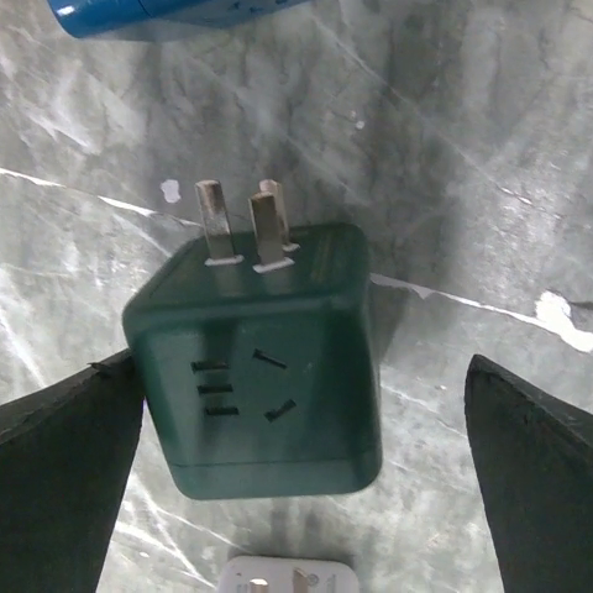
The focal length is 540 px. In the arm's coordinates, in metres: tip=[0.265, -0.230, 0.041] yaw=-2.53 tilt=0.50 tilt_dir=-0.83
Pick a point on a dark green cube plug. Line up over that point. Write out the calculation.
Dark green cube plug: pixel (250, 324)
Going straight down, the gripper lands at: (305, 362)
Offset right in the picture ≈ -0.008 m
Offset up in the picture ≈ 0.024 m
Picture right, in the arm's axes = (cos(yaw), sin(yaw)) = (cos(-2.53), sin(-2.53)) = (-0.819, -0.574)
Picture up, in the arm's axes = (-sin(yaw), cos(yaw)) = (0.574, -0.819)
Move = offset right × picture right + offset up × picture up = -0.008 × (-0.819, -0.574) + 0.024 × (0.574, -0.819) = (0.020, -0.015) m
Target = tip + move = (0.265, -0.230) + (0.020, -0.015) = (0.285, -0.245) m
Length of the move = √(0.020² + (-0.015)²) = 0.025 m
Already lined up (within 0.02 m)? 0.025 ≥ 0.02, so no
